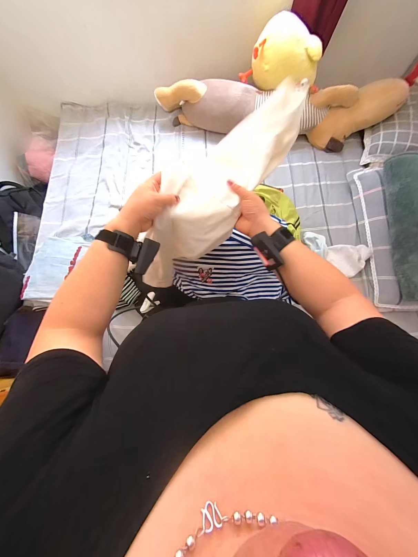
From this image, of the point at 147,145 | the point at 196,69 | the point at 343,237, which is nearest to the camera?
the point at 343,237

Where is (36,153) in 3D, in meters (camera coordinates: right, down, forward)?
(-1.000, -0.724, 1.127)

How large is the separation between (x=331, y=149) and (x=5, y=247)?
6.343 ft

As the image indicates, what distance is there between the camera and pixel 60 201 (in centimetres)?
99.8

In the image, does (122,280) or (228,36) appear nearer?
(122,280)

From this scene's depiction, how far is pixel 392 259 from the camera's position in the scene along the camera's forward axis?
2.783 ft

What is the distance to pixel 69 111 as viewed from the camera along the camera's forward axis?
118.5 cm

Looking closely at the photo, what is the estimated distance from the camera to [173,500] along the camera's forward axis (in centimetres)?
12.8

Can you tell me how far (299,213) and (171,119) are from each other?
0.936 meters

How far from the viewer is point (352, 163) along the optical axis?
110.2 cm

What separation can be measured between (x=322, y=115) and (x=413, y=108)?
477 mm

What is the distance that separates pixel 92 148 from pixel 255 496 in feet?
4.848

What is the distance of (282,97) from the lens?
0.381 metres

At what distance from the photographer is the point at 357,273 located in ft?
2.984

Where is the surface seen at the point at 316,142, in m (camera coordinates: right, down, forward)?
(0.615, -0.774, 1.109)

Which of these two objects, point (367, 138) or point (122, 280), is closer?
point (122, 280)

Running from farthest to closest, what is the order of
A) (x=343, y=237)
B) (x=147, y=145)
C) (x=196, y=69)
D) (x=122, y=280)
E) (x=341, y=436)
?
1. (x=196, y=69)
2. (x=147, y=145)
3. (x=343, y=237)
4. (x=122, y=280)
5. (x=341, y=436)

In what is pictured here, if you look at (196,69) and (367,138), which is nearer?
(367,138)

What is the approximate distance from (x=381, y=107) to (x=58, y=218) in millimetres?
1738

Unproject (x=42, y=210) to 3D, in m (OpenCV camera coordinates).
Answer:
(-0.853, -0.348, 0.998)

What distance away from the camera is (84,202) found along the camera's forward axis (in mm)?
1001

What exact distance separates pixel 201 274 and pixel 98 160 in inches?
36.65

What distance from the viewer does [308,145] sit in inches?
43.76
